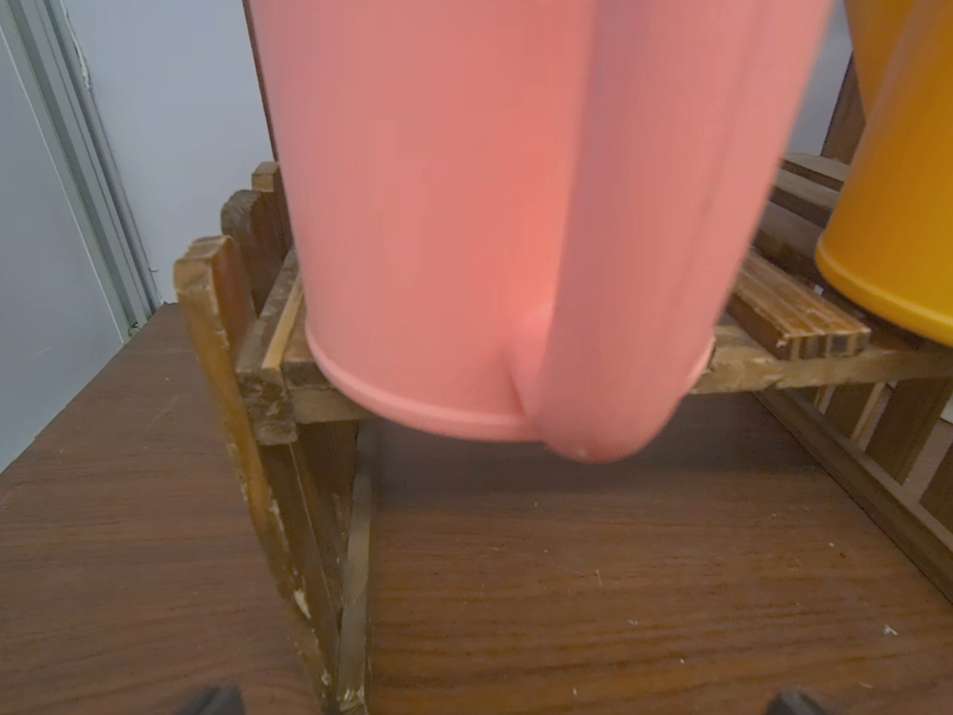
<question>Is the pink container at x=536, y=52 on the gripper's line, within 5 cm?</question>
<answer>no</answer>
<question>What distance is the pink container at x=536, y=52 from the camera at?</question>
<answer>7.0 cm</answer>
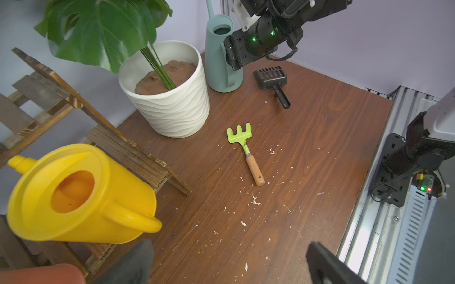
<question>What distance is the yellow can at x=78, y=198 from the camera at?</question>
<answer>17.2 cm</answer>
